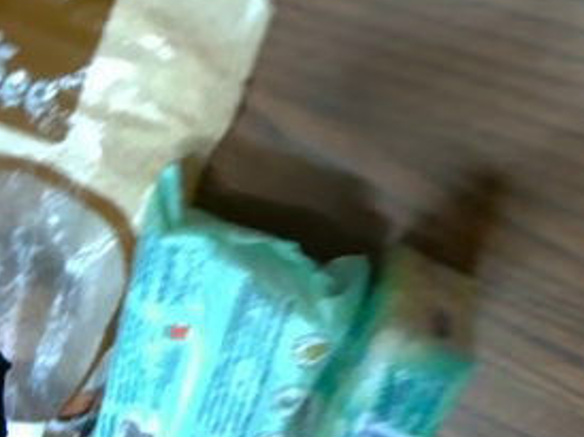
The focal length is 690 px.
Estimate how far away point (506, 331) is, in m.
0.221
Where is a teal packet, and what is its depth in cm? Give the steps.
Location: (239, 314)
Edge pixels: (125, 312), (313, 388)
Span in the image = sqrt((313 - 125)**2 + (388 - 312)**2) = 203 px
Actual span ~ 6.4 cm
Depth = focal length * actual span / span in the image = 690 * 6.4 / 203 = 21.8 cm
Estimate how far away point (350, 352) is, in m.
0.196
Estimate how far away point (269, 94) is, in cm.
22.1
